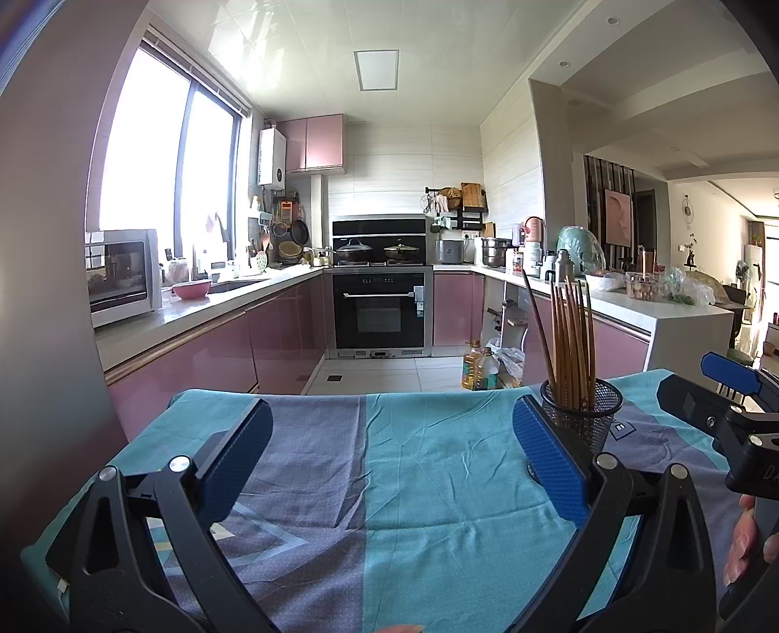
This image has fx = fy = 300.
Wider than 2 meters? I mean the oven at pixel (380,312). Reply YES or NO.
NO.
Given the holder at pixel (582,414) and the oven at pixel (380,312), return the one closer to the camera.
The holder.
